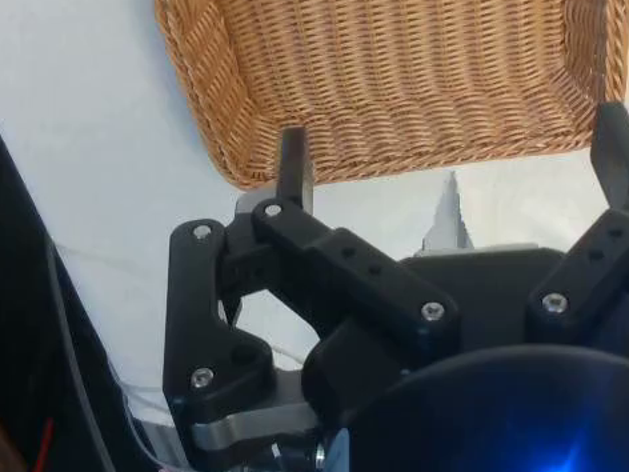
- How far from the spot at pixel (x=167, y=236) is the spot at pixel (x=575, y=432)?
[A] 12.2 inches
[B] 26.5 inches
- [B] 26.5 inches
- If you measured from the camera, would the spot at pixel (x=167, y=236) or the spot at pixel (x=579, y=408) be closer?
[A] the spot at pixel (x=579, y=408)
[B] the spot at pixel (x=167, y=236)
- [A] the spot at pixel (x=579, y=408)
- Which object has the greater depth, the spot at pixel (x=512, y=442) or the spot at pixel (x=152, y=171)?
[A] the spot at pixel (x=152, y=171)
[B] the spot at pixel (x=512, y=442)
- [A] the spot at pixel (x=152, y=171)
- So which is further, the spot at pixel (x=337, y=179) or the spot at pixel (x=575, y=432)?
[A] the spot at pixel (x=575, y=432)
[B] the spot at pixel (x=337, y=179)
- [B] the spot at pixel (x=337, y=179)
